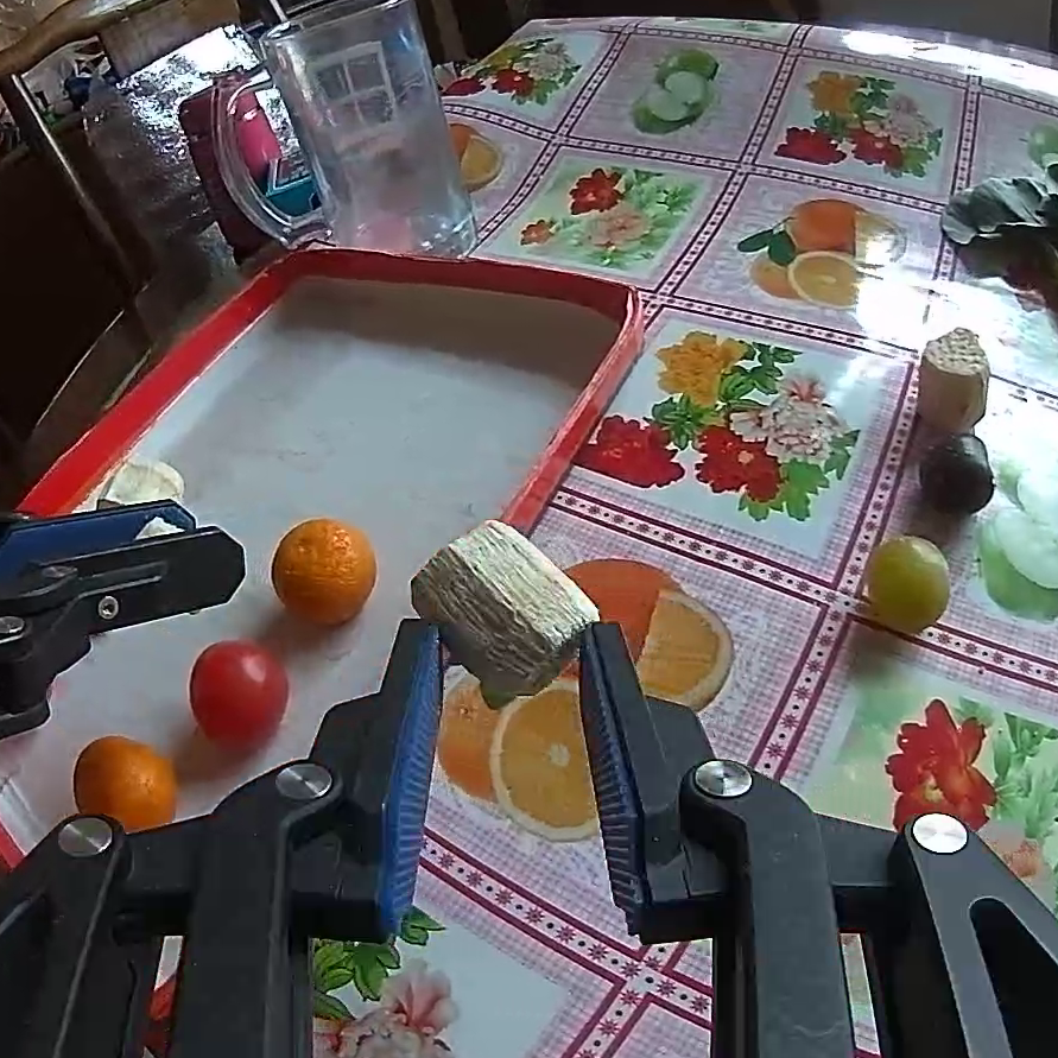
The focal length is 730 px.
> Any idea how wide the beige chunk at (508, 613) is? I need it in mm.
28 mm
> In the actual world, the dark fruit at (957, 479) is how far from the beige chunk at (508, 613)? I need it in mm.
168 mm
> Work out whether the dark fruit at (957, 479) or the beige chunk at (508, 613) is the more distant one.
the dark fruit
